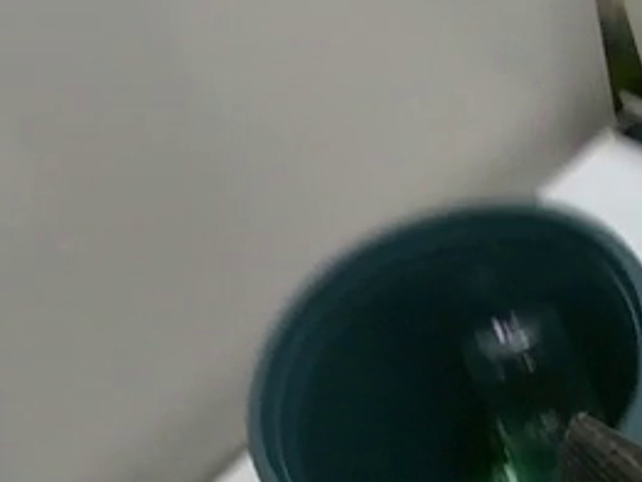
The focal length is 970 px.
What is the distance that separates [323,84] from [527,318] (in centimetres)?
28.0

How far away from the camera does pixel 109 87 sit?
2.208 feet

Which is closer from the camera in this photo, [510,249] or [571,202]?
[510,249]

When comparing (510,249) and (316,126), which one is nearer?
(510,249)

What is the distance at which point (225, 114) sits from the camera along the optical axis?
0.73m

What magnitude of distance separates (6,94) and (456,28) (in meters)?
0.38

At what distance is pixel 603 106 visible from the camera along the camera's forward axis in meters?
0.97

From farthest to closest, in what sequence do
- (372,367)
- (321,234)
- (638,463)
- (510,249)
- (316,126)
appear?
1. (321,234)
2. (316,126)
3. (372,367)
4. (510,249)
5. (638,463)

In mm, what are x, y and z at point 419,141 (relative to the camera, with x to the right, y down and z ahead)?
(86, -86, 855)

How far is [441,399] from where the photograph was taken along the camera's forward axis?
2.138 feet

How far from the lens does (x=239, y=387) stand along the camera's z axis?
34.21 inches

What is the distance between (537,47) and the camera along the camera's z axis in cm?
88.2

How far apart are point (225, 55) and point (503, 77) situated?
28.3 centimetres

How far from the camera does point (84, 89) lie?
0.66 m

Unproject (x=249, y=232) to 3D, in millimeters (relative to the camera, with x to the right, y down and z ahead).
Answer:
(-59, -6, 796)

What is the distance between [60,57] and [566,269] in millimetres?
352

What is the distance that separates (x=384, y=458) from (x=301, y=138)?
0.28 m

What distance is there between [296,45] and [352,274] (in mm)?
224

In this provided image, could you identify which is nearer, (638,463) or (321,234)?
(638,463)

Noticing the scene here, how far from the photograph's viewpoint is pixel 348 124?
31.64 inches

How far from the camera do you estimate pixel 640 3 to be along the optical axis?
86.2cm

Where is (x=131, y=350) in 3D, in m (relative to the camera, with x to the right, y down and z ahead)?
(-0.155, 0.090, 0.782)

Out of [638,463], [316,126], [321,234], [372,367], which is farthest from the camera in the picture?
[321,234]
